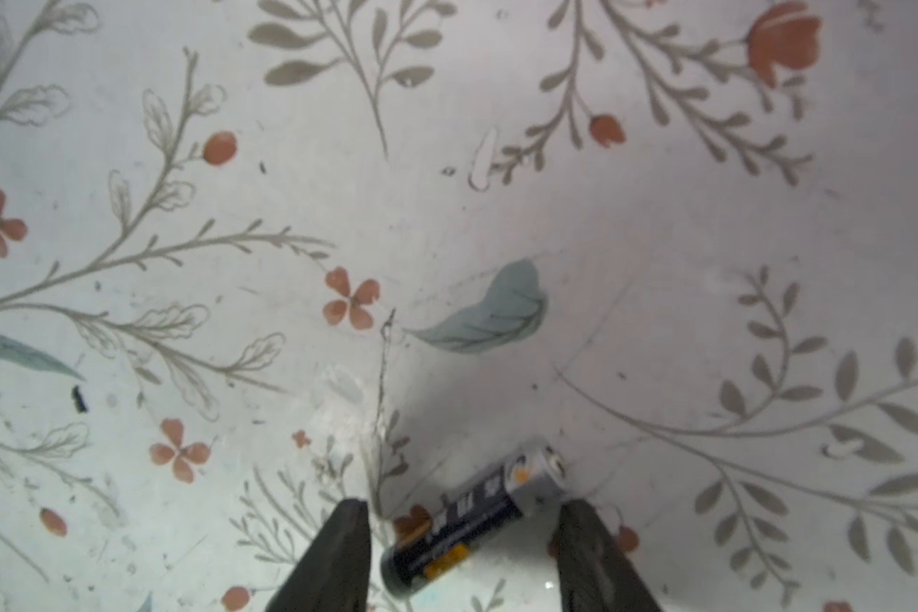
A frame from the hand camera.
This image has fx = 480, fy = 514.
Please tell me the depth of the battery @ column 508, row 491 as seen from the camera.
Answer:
Somewhere near 94 millimeters.
